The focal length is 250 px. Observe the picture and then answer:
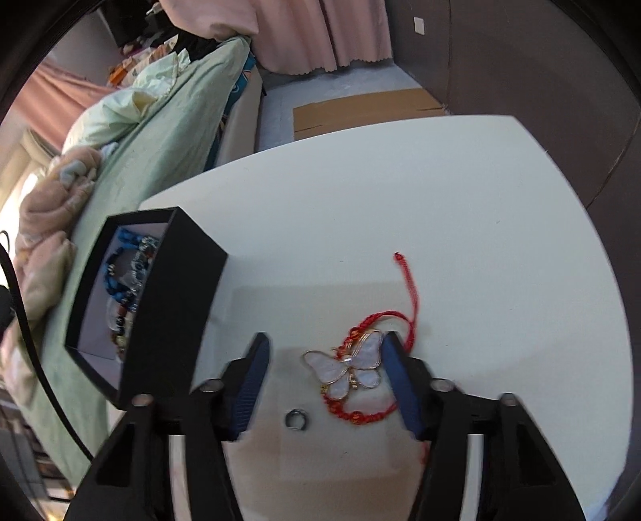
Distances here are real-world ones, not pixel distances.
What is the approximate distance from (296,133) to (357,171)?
0.912 metres

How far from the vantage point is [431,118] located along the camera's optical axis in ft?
0.584

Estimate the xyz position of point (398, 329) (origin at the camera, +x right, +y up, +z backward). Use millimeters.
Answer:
(39, -28, -123)

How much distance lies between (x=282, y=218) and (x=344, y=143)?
0.284 ft

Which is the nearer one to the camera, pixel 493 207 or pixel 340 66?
pixel 493 207

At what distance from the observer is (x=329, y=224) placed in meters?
0.157

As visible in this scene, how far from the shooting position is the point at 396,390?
0.090 m

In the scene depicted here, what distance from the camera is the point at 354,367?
12.0 centimetres

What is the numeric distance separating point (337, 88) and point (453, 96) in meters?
0.621

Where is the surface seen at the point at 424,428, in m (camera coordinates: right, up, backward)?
(0.032, -0.048, -0.063)

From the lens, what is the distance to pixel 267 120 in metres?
1.013

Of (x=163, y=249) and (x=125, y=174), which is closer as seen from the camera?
(x=163, y=249)

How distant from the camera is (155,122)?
15.11 inches

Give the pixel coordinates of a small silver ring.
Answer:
(296,418)

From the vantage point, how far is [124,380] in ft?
0.274

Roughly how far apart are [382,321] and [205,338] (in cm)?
11.2

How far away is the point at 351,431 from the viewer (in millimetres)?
108

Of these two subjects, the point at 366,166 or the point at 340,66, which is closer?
the point at 366,166

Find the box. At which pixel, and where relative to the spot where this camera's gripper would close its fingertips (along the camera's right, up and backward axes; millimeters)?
[176,289], offset (-84, 29, 8)
